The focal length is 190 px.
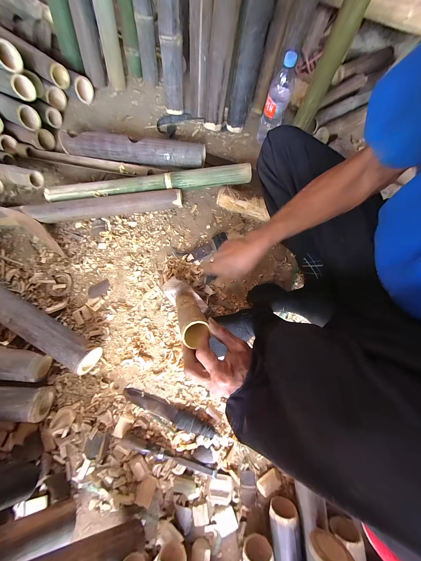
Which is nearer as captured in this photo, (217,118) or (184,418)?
(184,418)

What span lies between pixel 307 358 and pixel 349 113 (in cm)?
91.4

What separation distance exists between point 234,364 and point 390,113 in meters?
0.392

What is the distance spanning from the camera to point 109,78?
73.3 cm

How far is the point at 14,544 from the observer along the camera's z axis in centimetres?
33.7

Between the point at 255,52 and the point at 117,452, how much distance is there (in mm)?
1159

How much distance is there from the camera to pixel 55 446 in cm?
46.6

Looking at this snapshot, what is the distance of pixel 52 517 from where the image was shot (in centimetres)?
39.3

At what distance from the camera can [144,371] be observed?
1.701 ft

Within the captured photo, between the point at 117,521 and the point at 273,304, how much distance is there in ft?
2.046

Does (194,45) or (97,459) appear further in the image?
(194,45)

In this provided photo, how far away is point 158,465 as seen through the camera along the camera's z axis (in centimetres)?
45.4

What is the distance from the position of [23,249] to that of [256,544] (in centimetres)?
98.7

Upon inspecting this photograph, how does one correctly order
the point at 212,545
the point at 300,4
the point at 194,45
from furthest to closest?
1. the point at 194,45
2. the point at 300,4
3. the point at 212,545

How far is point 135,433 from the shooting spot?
1.546 feet

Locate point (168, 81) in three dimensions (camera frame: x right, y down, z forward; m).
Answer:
(-0.140, -0.668, 0.629)

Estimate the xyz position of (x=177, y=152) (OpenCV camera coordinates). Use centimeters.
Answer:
(-10.8, -41.5, 60.9)

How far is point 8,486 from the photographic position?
392 mm

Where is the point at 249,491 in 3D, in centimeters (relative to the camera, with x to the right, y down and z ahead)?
(9.4, 50.4, 44.6)

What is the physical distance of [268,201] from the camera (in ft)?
1.643

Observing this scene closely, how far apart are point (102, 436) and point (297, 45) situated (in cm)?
119.3

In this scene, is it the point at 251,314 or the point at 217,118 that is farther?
the point at 217,118

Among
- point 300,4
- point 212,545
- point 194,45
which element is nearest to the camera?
point 212,545
